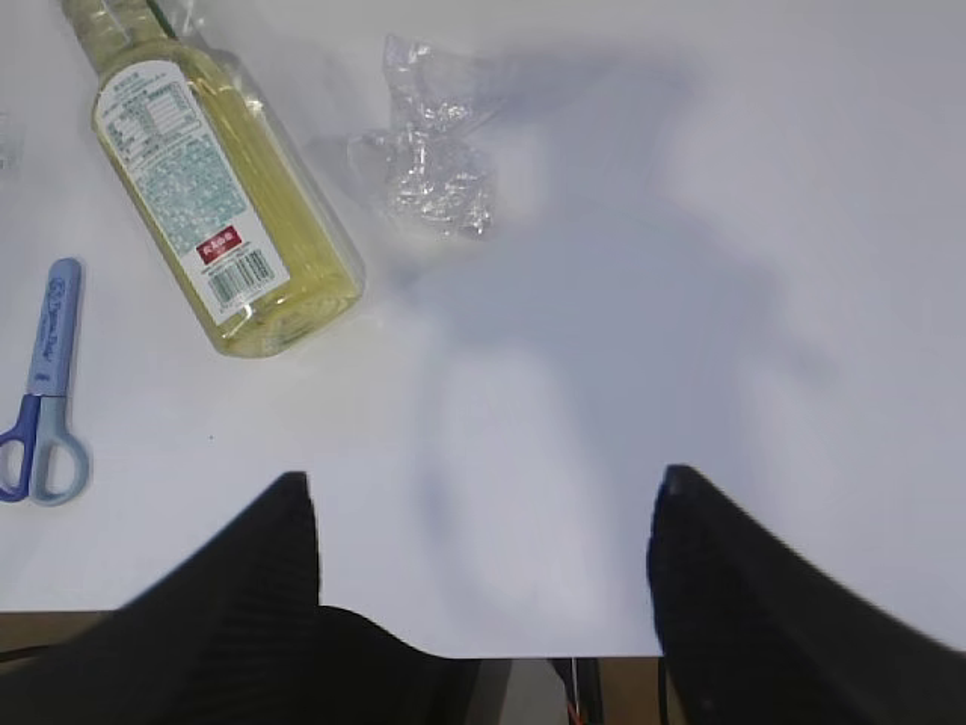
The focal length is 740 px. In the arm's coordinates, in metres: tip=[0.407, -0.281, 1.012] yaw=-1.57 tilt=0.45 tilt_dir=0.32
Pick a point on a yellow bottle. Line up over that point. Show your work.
Yellow bottle: at (213, 182)
Going straight down, the gripper lands at: (541, 391)
Error right in the picture ~ -0.133 m
Error up in the picture ~ 0.089 m
Picture right, in the arm's axes = (cos(yaw), sin(yaw)) = (cos(-1.57), sin(-1.57)) = (0.001, -1.000)
Picture up, in the arm's axes = (-sin(yaw), cos(yaw)) = (1.000, 0.001)
Move = error right * picture right + error up * picture up = -0.133 * (0.001, -1.000) + 0.089 * (1.000, 0.001) = (0.089, 0.133) m
New position = tip + move = (0.407, -0.281) + (0.089, 0.133) = (0.496, -0.148) m
Length of the move = sqrt(0.089**2 + 0.133**2) = 0.160 m
Already lined up (within 0.02 m)? 0.160 >= 0.02, so no
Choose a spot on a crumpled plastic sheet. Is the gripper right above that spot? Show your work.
Crumpled plastic sheet: at (426, 151)
Going straight down, the gripper lands at: (541, 391)
Error right in the picture ~ -0.055 m
Error up in the picture ~ 0.114 m
Picture right, in the arm's axes = (cos(yaw), sin(yaw)) = (cos(-1.57), sin(-1.57)) = (0.001, -1.000)
Picture up, in the arm's axes = (-sin(yaw), cos(yaw)) = (1.000, 0.001)
Move = error right * picture right + error up * picture up = -0.055 * (0.001, -1.000) + 0.114 * (1.000, 0.001) = (0.114, 0.055) m
New position = tip + move = (0.407, -0.281) + (0.114, 0.055) = (0.521, -0.226) m
Length of the move = sqrt(0.114**2 + 0.055**2) = 0.127 m
Lined up (within 0.02 m)? 0.127 >= 0.02, so no
